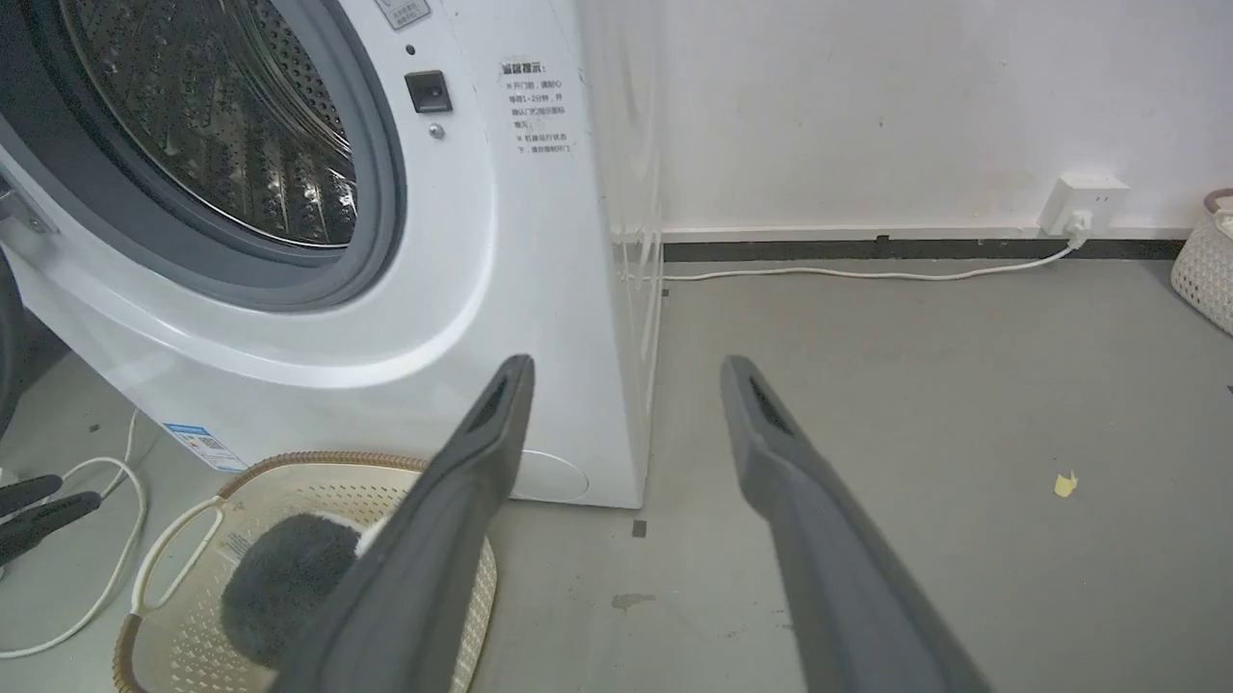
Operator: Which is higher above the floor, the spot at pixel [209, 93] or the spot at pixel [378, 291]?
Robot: the spot at pixel [209, 93]
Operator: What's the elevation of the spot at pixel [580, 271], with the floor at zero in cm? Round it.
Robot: 37 centimeters
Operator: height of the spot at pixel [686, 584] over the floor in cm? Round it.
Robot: 0 centimeters
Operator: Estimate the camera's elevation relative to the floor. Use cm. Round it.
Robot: 56 centimeters
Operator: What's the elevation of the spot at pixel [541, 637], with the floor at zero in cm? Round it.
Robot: 0 centimeters
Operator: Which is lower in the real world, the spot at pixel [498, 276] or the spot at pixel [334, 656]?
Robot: the spot at pixel [498, 276]
